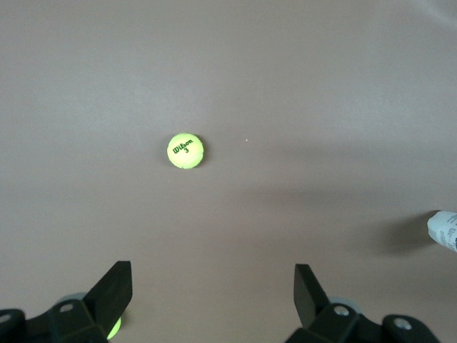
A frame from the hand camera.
**Question:** Would the ball at (184, 150) go between two walls 0.03m apart?
**Answer:** no

**Question:** Let me know the depth of the ball at (184, 150). Use m. Just the number.
**Answer:** 0.511

